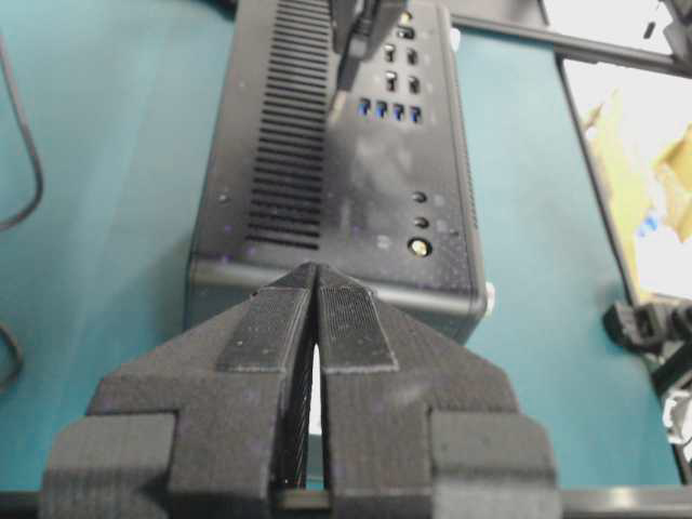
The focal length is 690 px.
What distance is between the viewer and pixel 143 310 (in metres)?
0.453

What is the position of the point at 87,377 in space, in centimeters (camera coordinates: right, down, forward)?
(-14.9, 7.5, 41.8)

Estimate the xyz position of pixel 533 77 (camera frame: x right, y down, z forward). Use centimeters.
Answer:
(20.8, -18.4, 71.1)

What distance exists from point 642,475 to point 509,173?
0.274m

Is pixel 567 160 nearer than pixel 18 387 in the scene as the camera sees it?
No

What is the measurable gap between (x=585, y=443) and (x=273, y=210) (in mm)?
308

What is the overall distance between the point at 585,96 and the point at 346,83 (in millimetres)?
501

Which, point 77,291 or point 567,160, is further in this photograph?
point 567,160

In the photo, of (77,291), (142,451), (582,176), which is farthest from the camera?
(582,176)

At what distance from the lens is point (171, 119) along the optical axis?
1.848 feet

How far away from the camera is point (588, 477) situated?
0.453 meters

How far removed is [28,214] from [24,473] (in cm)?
18.4

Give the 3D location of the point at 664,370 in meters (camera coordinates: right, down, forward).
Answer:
(0.242, 0.084, 0.500)

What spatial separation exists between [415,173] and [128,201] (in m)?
0.270

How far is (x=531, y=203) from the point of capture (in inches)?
23.52

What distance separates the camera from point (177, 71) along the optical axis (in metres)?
0.599

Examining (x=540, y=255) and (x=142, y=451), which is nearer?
(x=142, y=451)

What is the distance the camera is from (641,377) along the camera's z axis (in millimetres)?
511

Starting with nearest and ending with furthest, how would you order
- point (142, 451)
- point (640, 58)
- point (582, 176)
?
point (142, 451), point (582, 176), point (640, 58)

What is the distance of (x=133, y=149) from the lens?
53.5 centimetres

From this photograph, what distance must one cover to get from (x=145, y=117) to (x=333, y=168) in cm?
30.8

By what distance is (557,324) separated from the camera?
0.524m

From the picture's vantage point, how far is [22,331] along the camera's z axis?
42.7 cm
